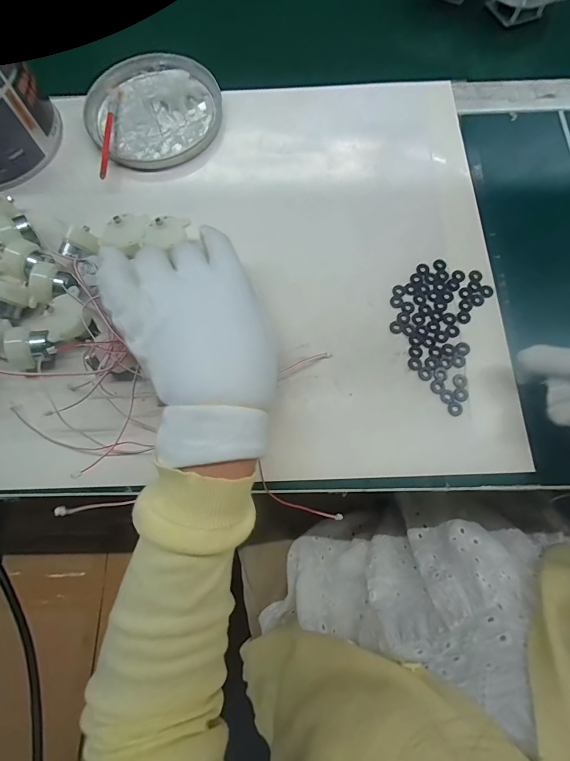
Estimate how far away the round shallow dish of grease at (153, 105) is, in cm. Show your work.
Opposite edges: (83, 112), (222, 112)
Actual size ≈ 13.7 cm
Apparent size = 222 − 83 = 139 px
Focal length ≈ 370 px
Depth = focal length × actual size ÷ apparent size = 370 × 13.7 ÷ 139 = 36.5 cm
